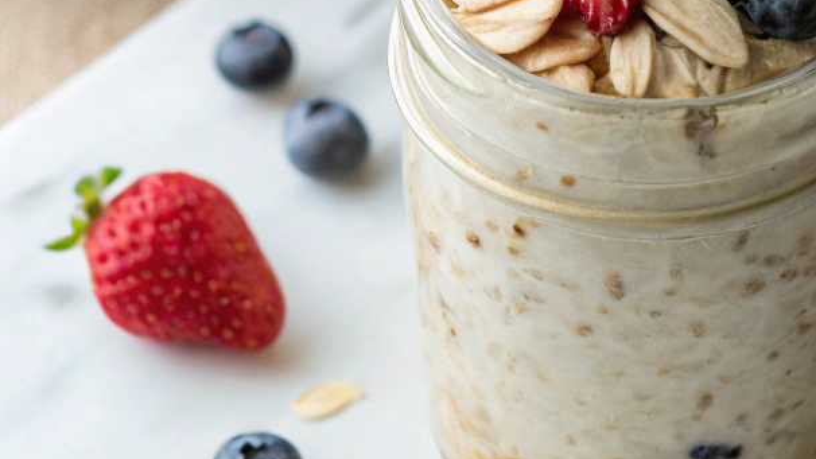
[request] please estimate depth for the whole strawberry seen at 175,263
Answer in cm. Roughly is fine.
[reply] I'd estimate 43 centimetres.
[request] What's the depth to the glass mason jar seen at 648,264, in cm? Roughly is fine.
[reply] Its depth is about 36 centimetres.
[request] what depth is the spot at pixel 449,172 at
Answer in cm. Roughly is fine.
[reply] Approximately 37 centimetres.
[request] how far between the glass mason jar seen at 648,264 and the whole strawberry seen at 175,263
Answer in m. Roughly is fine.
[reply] They're about 0.11 metres apart.
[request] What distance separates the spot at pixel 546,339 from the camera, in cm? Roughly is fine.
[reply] Looks like 38 centimetres.
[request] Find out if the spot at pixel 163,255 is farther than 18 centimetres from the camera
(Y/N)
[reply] Y
